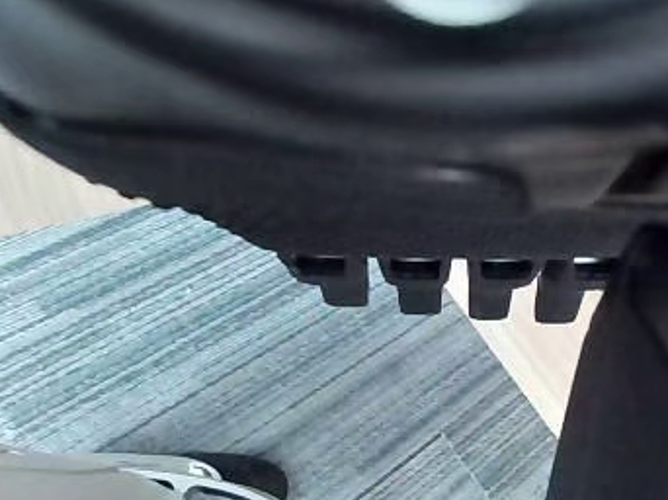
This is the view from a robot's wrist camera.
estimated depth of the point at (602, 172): 2.0 in.
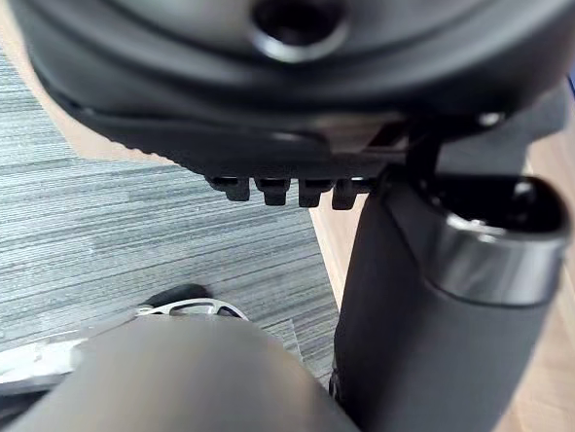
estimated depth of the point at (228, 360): 3.1 in.
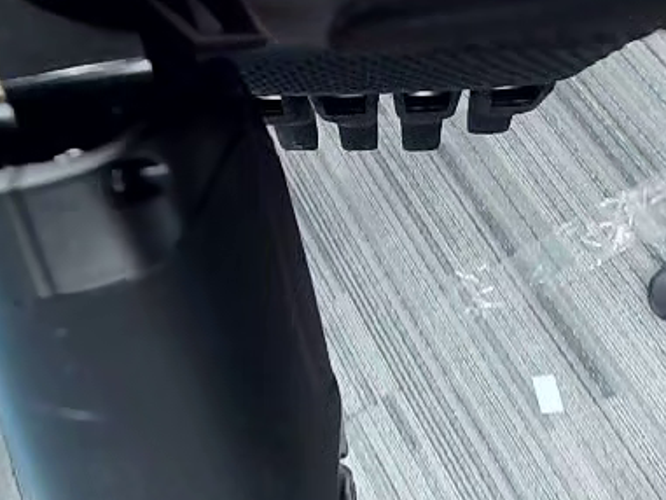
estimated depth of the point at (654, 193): 21.9 in.
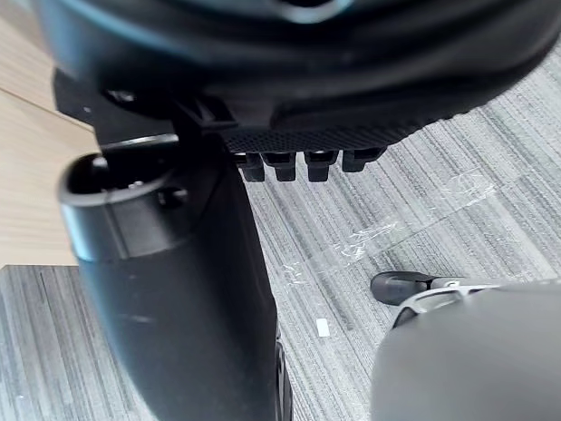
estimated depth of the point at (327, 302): 24.7 in.
